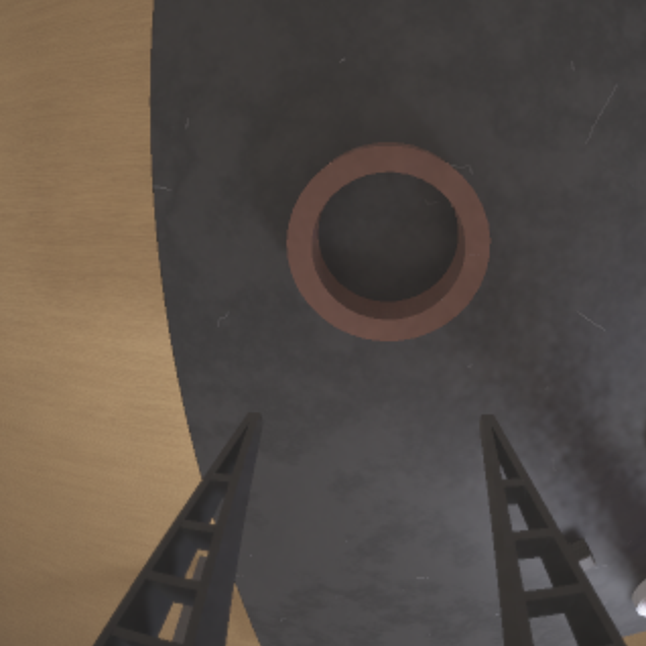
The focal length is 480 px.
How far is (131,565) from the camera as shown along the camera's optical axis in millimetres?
1535

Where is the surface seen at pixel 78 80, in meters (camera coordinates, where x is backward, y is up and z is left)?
(-0.839, 0.486, 0.550)

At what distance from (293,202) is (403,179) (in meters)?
0.059

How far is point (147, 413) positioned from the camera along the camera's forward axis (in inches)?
46.34

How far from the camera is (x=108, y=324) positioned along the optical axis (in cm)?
107.6

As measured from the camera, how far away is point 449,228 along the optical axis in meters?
0.243

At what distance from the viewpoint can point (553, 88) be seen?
0.202 m

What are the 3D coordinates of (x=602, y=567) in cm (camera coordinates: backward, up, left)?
(-36.2, -24.8, -25.2)

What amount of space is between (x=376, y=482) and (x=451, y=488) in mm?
54

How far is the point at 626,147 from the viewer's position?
208 millimetres

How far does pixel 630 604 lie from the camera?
0.396 meters

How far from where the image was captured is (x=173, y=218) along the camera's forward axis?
26.0cm
